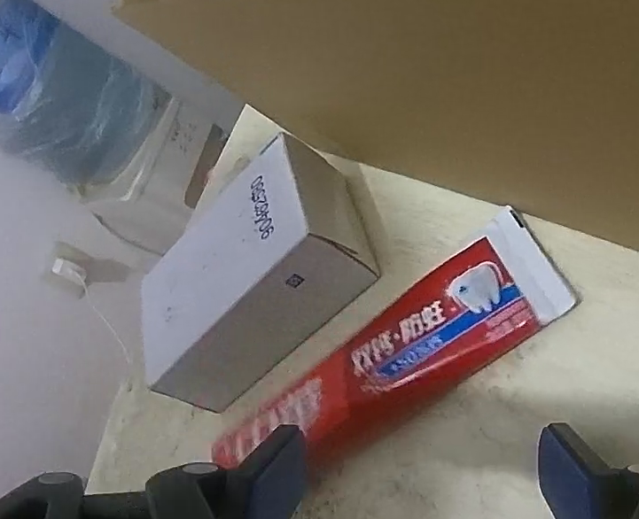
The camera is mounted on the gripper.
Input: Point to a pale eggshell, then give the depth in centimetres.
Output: No pale eggshell in view, so I can't say.
Input: Can the camera see the small white carton right now? Answer yes or no.
Output: Yes.
Input: Please tell me the depth of the toothpaste tube at [403, 359] as seen from the camera.
Output: 19.0 cm.
Input: What is the distance between the camera and the surface at [128, 213]?
Output: 111.8 cm.
Input: Can you see the cardboard box? Answer yes or no.
Output: Yes.
Input: Looking at this photo, is the surface at [506, 185] or the surface at [116, 211] farther from where the picture was taken?
Output: The surface at [116, 211].
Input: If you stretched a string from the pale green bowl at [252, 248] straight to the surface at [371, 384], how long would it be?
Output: I can't tell, because I don't see any pale green bowl.
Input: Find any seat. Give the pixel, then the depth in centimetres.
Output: I can't find the seat in this picture.
